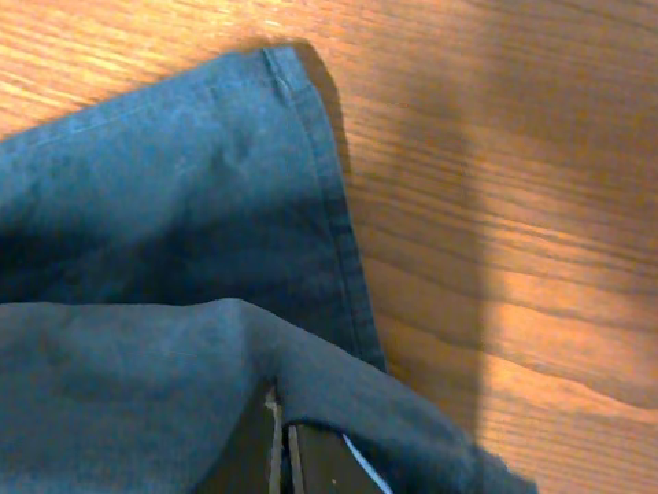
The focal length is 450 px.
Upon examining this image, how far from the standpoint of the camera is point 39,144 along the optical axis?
0.693ft

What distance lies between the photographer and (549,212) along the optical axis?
23.4 cm

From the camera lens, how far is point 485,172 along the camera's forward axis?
231mm

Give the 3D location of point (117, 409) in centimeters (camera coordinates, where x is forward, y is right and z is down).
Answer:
(19.9, -9.9, 7.6)

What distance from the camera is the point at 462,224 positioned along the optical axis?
231 mm

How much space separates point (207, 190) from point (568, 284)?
18.7 cm

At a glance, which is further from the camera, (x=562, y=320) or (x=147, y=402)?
(x=562, y=320)

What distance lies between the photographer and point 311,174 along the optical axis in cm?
22.2

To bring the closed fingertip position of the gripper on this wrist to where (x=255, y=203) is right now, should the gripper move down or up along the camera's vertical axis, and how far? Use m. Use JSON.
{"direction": "up", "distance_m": 0.056}

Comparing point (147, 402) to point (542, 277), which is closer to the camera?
point (147, 402)

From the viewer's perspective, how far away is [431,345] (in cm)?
23.2

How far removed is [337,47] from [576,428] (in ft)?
0.746

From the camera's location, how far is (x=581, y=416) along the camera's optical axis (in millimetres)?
240

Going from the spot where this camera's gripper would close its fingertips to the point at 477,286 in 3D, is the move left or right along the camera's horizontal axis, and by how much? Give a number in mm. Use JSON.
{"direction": "right", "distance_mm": 84}

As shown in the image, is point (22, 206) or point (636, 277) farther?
point (636, 277)

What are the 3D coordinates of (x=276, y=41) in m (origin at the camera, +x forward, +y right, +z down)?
(0.220, -0.027, -0.103)

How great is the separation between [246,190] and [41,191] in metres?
0.105

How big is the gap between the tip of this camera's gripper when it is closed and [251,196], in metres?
0.143

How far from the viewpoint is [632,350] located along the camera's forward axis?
240 mm

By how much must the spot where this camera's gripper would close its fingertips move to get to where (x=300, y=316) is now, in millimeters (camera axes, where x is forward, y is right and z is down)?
(130, -4, 0)

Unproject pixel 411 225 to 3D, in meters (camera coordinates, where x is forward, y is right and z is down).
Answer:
(0.229, 0.041, -0.011)

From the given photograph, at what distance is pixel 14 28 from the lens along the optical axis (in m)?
0.209

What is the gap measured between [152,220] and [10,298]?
0.087m

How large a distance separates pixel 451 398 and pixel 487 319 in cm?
4.4

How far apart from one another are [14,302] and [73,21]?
0.148 m
